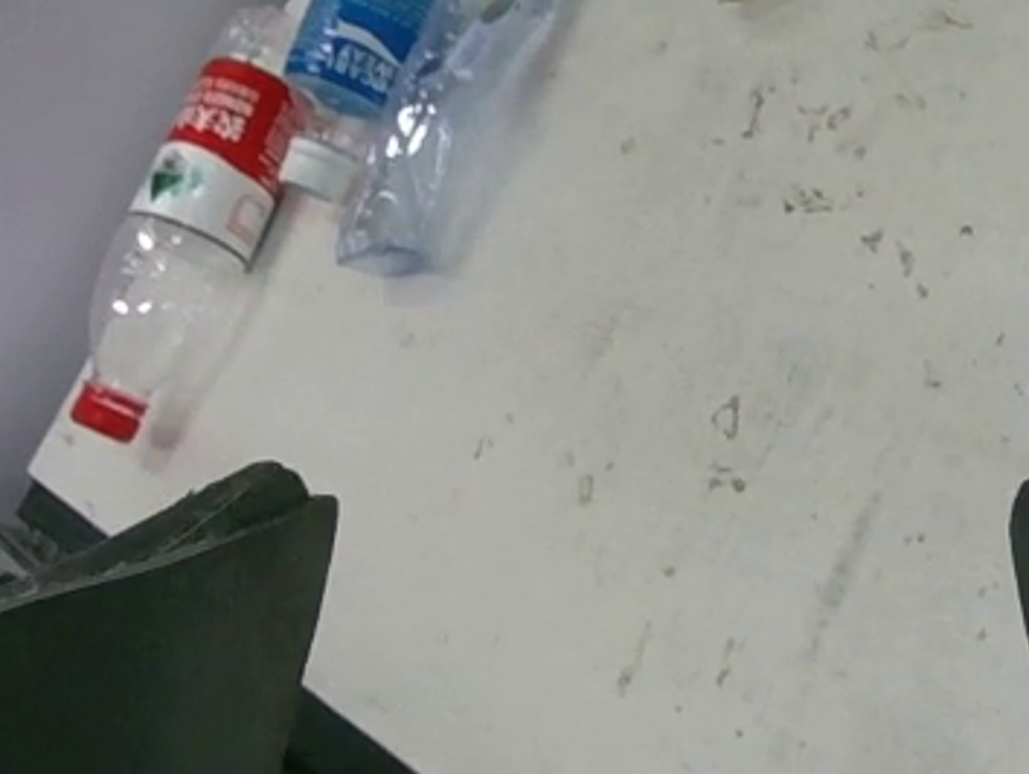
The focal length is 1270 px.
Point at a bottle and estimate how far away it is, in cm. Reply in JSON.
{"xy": [172, 286], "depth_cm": 61.6}
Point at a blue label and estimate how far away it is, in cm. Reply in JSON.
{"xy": [370, 4], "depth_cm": 57.9}
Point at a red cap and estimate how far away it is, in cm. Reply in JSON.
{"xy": [106, 408], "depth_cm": 59.8}
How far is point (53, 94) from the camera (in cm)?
72.2
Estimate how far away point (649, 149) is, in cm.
49.1
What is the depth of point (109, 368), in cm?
61.6
